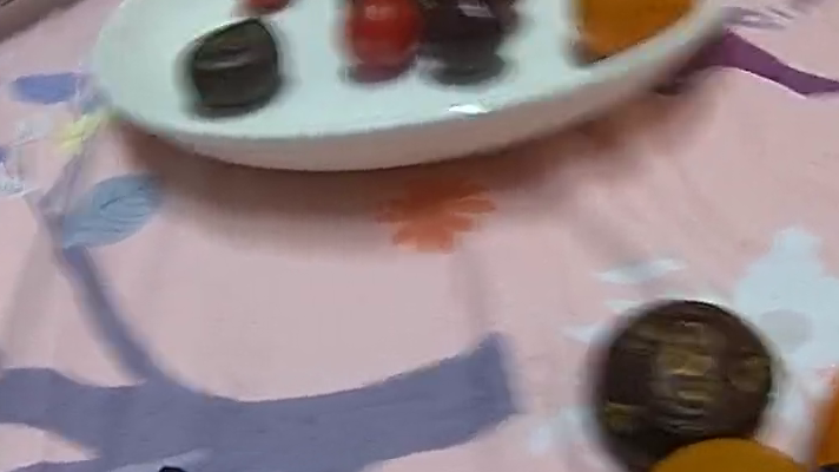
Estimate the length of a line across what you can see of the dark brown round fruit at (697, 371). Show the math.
Physical span ≈ 4.0 cm
Opposite edges: (593, 408), (768, 346)
Apparent span = sqrt((768 - 593)^2 + (408 - 346)^2) = 186 px
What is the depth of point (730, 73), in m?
0.248
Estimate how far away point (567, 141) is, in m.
0.225
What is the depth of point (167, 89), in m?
0.252
